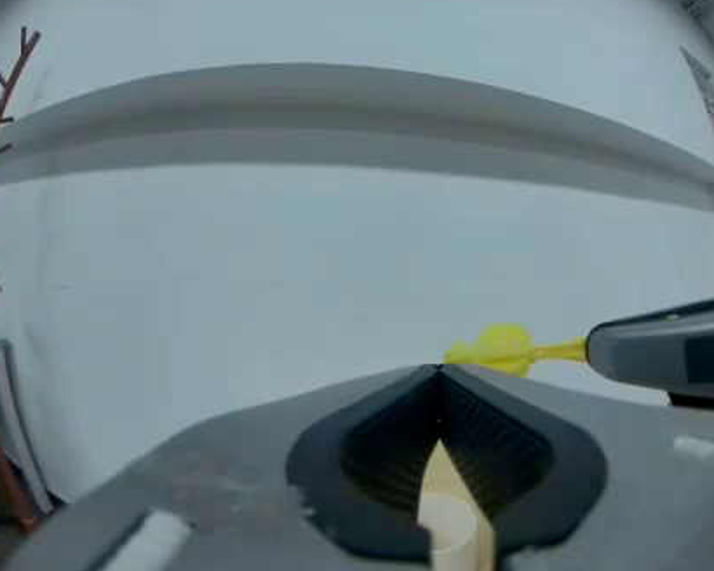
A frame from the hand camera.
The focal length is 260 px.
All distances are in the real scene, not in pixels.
What distance separates the point at (565,284) from the point at (383,39)?
Answer:
78.9 centimeters
Range to the point at (526,228)?
Answer:
58.7 centimeters
Of the point at (383,39) and the point at (565,284), which has the smaller depth?
Answer:
the point at (383,39)
Between the point at (605,145) and the point at (478,181), how far is it?
Answer:
54.3 centimeters
